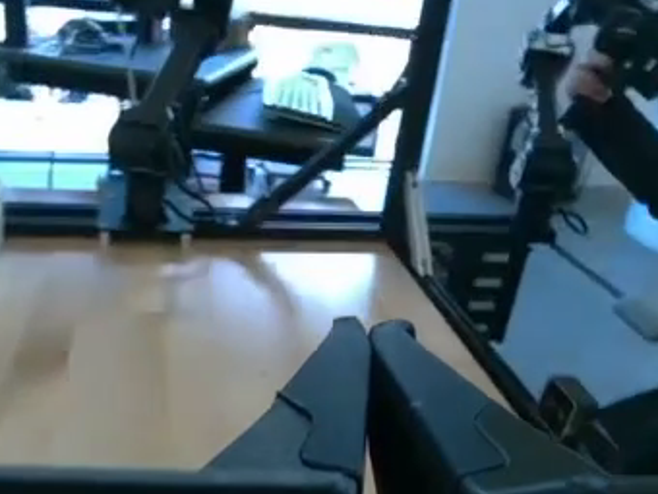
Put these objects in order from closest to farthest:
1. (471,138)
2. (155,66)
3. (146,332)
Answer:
(146,332) < (155,66) < (471,138)

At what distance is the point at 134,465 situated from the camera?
480 mm

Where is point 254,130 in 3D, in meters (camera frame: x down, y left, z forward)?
(-0.218, 0.141, 1.167)

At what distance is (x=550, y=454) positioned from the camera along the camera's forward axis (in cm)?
6.2

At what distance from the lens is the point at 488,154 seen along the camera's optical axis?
11.948 ft

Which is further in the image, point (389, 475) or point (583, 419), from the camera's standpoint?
point (583, 419)

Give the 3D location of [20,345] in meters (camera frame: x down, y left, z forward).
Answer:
(0.096, 0.301, 0.599)

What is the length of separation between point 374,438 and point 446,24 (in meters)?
0.829

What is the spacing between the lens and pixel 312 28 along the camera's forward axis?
330.1 centimetres

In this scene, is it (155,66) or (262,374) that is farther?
(155,66)

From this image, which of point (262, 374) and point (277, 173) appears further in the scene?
point (277, 173)

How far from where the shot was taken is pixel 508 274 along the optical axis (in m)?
1.065

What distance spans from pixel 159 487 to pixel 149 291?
2.400ft

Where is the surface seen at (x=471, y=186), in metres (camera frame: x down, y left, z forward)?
(-0.348, -0.818, 3.652)

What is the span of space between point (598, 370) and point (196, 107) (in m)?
1.795

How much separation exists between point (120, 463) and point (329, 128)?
0.879m

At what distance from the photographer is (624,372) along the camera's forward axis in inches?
90.71

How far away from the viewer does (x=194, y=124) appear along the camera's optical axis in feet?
3.848

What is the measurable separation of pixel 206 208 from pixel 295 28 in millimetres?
2602

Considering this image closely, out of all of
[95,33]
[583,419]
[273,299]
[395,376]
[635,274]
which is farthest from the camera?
[635,274]

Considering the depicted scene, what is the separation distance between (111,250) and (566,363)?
193.8 cm

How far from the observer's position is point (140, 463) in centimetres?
48.3

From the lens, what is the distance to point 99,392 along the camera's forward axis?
554 mm
